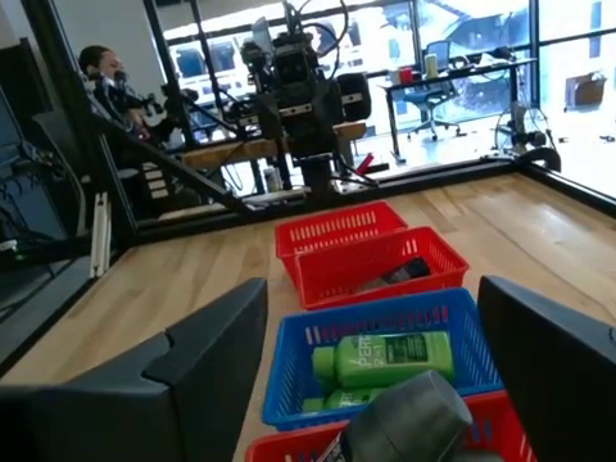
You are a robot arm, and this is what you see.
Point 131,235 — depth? Depth: 77.9 cm.
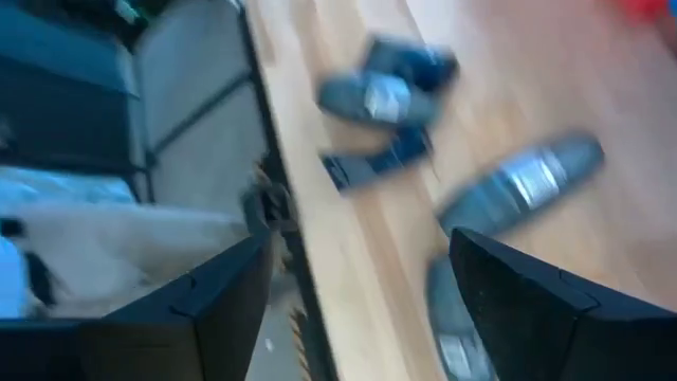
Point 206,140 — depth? Depth: 191.1 cm.
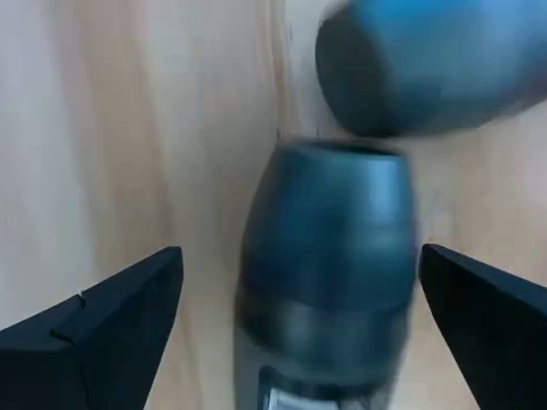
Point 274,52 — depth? Depth: 11.7 cm.
